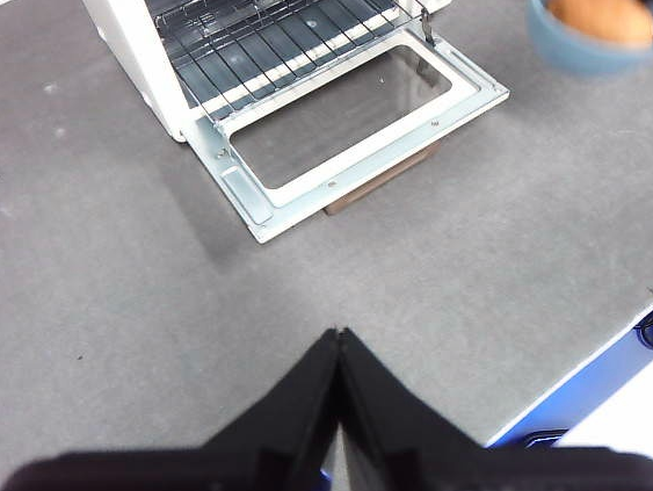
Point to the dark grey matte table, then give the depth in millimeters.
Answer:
(108,262), 506 millimeters

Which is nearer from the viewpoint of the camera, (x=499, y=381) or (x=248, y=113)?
(x=499, y=381)

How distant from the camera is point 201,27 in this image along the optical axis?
60.2 centimetres

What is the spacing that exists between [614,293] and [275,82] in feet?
1.253

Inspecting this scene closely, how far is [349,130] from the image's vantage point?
0.565 meters

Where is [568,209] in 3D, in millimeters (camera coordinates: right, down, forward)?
(231, -34, 499)

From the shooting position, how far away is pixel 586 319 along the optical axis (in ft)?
1.465

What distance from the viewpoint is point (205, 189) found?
0.540m

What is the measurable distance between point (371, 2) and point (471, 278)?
0.348m

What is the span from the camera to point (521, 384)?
42.4 cm

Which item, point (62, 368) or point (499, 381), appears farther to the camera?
point (62, 368)

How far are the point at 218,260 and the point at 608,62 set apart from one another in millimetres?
366

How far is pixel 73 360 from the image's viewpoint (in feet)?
1.513

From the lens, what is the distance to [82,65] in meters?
0.637

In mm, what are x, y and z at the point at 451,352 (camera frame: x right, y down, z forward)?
(105, 90, 441)

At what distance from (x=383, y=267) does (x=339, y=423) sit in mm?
370

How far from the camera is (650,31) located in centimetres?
38.9

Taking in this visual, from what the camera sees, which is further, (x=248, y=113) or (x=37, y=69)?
(x=37, y=69)
